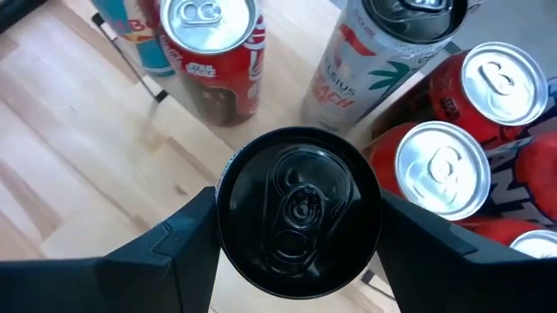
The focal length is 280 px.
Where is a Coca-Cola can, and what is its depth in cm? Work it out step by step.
Position in the image: (213, 29)
Endpoints: (171, 62), (262, 62)
Span in pixels = 262 − 171 = 91 px
Actual span ≈ 5.6 cm
Distance = focal length × actual span ÷ span in pixels = 280 × 5.6 ÷ 91 = 17.2 cm
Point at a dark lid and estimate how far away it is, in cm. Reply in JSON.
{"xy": [298, 196], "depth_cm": 9.4}
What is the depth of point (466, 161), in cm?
15.4
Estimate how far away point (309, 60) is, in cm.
29.8
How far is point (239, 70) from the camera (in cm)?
17.4
